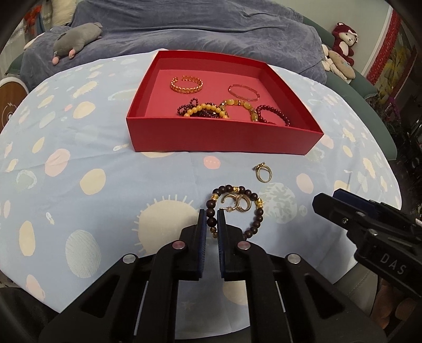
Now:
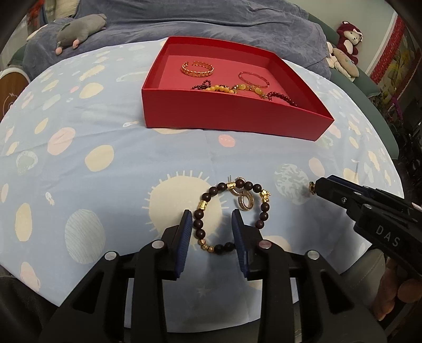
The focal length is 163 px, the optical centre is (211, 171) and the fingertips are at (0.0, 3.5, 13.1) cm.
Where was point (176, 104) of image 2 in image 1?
[160, 131]
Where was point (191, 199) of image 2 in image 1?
[176, 222]
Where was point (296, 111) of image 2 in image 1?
[282, 130]
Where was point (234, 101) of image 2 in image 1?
[219, 126]
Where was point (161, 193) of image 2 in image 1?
[148, 217]
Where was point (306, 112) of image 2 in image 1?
[295, 129]
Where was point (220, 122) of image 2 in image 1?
[205, 144]
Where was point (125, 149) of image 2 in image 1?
[115, 174]
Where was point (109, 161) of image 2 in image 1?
[101, 185]
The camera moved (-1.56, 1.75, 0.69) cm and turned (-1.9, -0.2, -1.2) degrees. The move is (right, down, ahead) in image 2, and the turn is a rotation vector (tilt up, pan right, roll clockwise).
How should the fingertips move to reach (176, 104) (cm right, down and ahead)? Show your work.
In image 1: (160, 131)
Lens distortion: too large to triangulate
Estimated depth: about 14.3 cm
Right of the camera: about -3.3 cm
Down from the camera: about -6.4 cm
From the fingertips = (right, down, depth) - fingertips = (-3.3, -6.4, 14.3) - (0.0, 3.5, 13.1) = (-3.3, -9.9, 1.2) cm
Between the fingers? no
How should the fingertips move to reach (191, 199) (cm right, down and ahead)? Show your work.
In image 1: (176, 222)
Lens distortion: too large to triangulate
Estimated depth: about 13.5 cm
Right of the camera = (x - centre x) * depth / focal length = (191 - 211) * 13.5 / 163 = -1.7 cm
Down from the camera = (y - centre y) * depth / focal length = (199 - 171) * 13.5 / 163 = 2.3 cm
From the fingertips = (right, down, depth) - fingertips = (-1.7, 2.3, 13.5) - (0.0, 3.5, 13.1) = (-1.7, -1.2, 0.4) cm
Between the fingers? maybe
